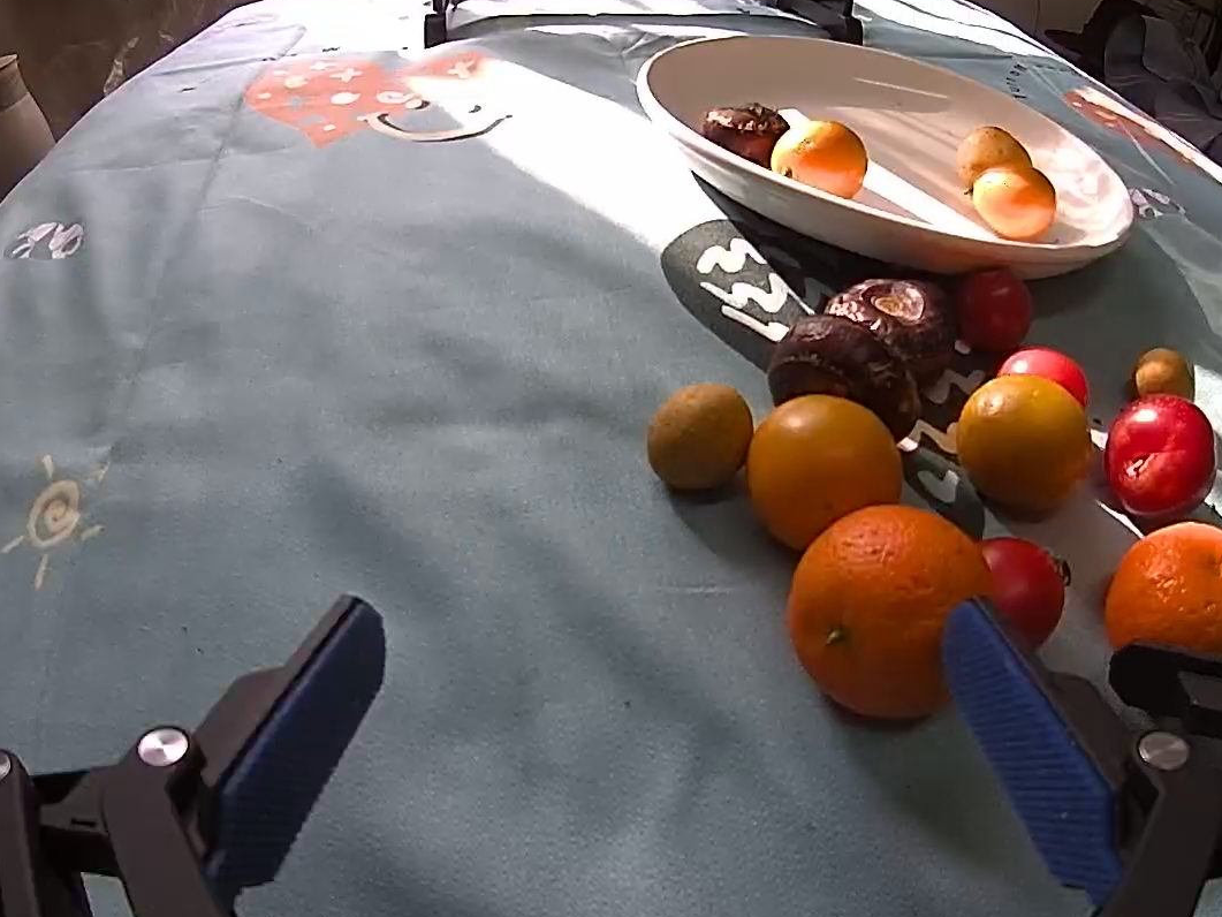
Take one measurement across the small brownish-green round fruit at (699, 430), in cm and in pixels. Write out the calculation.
Physical size ≈ 2.7 cm
Edges: (699, 384), (699, 490)
Size in the image = 490 - 384 = 106 px
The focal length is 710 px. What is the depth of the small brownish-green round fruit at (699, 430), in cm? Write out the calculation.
Distance from the camera = focal length · physical size / size in the image = 710 · 2.7 / 106 = 18.1 cm
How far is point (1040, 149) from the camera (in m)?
0.361
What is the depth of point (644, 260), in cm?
25.7
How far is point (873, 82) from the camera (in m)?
0.406
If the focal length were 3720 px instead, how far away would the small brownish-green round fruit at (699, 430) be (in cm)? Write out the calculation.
Distance from the camera = focal length · physical size / size in the image = 3720 · 2.7 / 106 = 94.8 cm
